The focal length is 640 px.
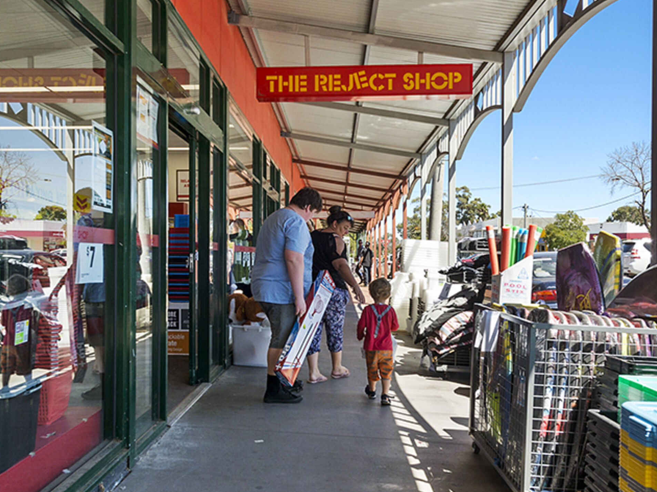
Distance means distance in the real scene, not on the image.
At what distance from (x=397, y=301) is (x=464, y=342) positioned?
13.7 ft

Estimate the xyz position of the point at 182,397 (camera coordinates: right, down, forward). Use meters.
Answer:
(-1.21, 1.26, 5.39)

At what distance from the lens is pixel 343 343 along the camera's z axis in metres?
9.08

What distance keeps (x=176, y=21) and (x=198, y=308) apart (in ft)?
8.27

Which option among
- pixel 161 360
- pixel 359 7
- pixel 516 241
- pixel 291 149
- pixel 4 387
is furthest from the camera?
pixel 291 149

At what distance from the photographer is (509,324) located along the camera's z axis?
3.55m

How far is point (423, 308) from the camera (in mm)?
10203

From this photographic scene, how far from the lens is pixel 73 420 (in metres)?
3.32

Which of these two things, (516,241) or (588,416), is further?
(516,241)

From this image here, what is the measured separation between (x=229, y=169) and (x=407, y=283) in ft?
16.1

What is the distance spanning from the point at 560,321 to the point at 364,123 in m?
10.1

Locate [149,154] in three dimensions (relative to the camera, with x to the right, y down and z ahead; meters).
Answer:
(-1.16, -0.59, 4.22)

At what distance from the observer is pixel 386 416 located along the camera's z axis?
505 centimetres

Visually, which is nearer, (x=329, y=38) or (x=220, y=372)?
(x=220, y=372)

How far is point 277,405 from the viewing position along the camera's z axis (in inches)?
207

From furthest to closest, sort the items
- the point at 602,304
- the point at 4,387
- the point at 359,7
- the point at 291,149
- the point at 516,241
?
the point at 291,149
the point at 359,7
the point at 516,241
the point at 602,304
the point at 4,387

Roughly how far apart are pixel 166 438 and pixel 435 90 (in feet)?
14.8

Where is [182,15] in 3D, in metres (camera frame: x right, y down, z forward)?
(-1.16, -1.84, 5.21)

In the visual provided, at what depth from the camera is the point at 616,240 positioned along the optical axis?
384 cm

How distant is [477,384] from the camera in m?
4.32

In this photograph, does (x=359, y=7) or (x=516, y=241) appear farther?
(x=359, y=7)

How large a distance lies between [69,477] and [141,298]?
1.20m

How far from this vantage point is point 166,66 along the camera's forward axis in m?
4.68
